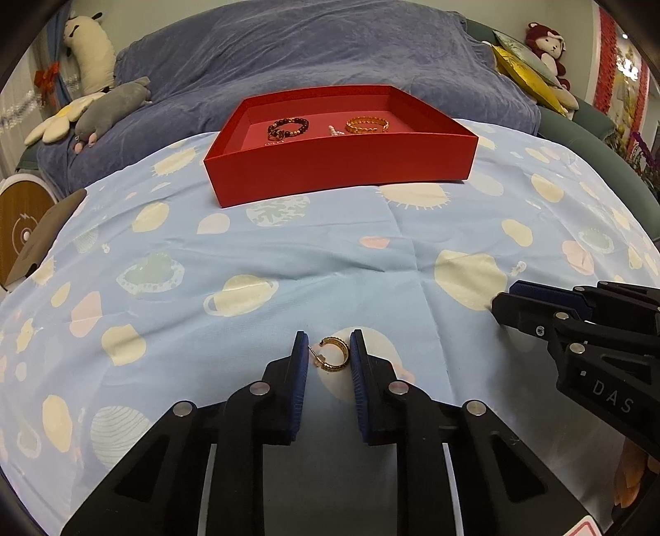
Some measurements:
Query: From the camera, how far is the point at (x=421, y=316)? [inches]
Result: 5.3
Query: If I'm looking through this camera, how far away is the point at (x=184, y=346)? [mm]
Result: 124
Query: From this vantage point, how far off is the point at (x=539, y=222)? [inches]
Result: 7.4
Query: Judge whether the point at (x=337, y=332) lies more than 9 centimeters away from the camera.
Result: Yes
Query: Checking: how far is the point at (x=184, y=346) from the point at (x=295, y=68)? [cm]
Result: 106.4
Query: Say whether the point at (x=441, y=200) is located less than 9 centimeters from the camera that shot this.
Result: No
